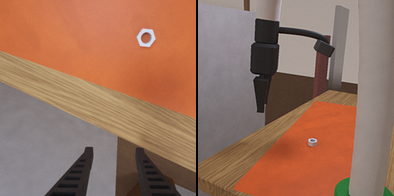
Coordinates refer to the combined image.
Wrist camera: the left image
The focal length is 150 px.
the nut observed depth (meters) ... 0.18
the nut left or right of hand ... right
